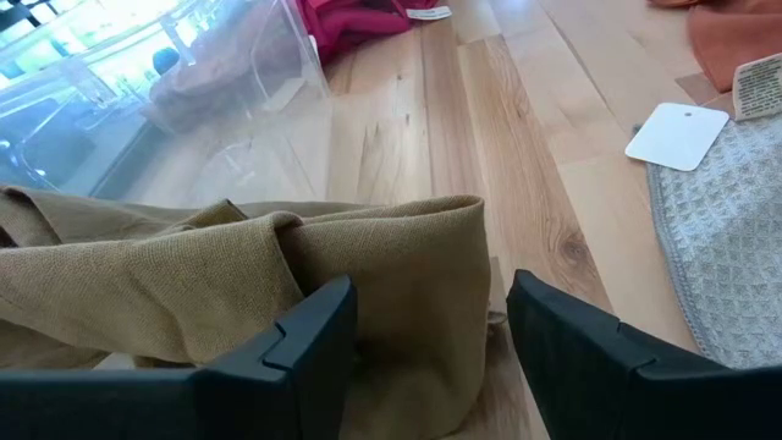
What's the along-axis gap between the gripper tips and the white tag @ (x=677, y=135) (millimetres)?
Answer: around 122 millimetres
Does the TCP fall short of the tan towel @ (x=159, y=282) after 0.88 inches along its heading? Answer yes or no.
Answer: no
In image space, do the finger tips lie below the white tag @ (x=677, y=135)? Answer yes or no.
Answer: yes
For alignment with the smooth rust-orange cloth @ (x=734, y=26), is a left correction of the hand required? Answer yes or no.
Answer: no
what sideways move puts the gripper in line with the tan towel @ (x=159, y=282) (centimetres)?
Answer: left by 8 centimetres
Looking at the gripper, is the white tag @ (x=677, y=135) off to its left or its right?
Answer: right
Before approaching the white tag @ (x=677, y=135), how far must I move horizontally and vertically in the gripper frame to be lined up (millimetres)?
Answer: right by 144 millimetres, up by 28 millimetres
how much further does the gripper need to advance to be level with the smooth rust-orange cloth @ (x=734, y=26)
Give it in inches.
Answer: around 7 inches
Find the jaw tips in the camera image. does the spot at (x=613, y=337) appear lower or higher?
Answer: lower
